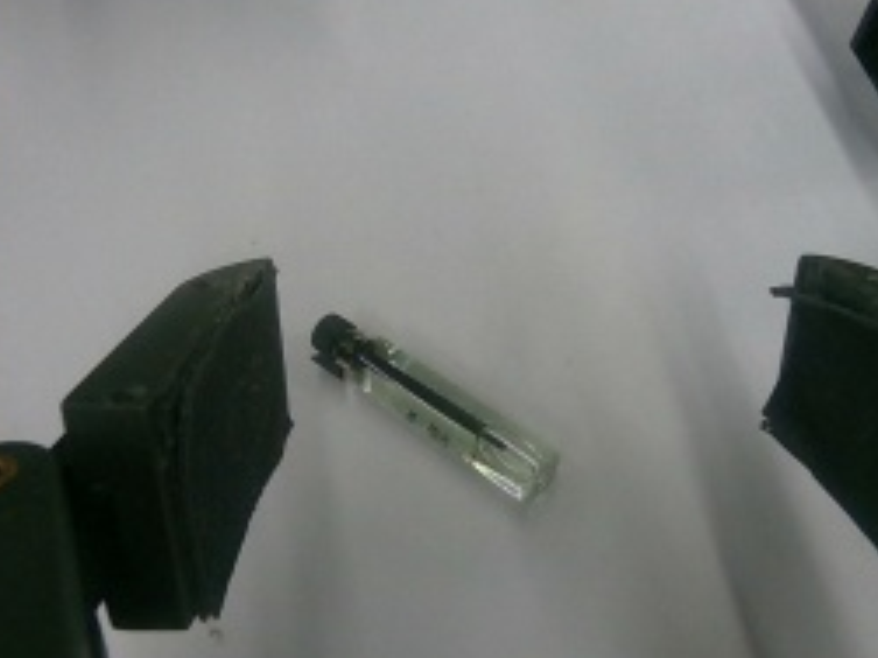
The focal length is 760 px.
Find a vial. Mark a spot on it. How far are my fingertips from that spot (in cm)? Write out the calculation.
Where the fingertips would meet: pixel (538, 369), depth ≈ 11.2 cm
Vial: pixel (501, 453), depth ≈ 13.1 cm
Ahead = object depth - fingertip depth = 13.1 - 11.2 = 1.9 cm
Right of the fingertips ≈ -0.5 cm
Down from the fingertips ≈ 1.5 cm
Straight-line distance = √(ahead² + right² + down²) = √(1.9² + (-0.5)² + 1.5²) = 2.5 cm
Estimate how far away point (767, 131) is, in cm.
14.4
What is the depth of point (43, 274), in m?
0.175
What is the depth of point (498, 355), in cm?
14.0
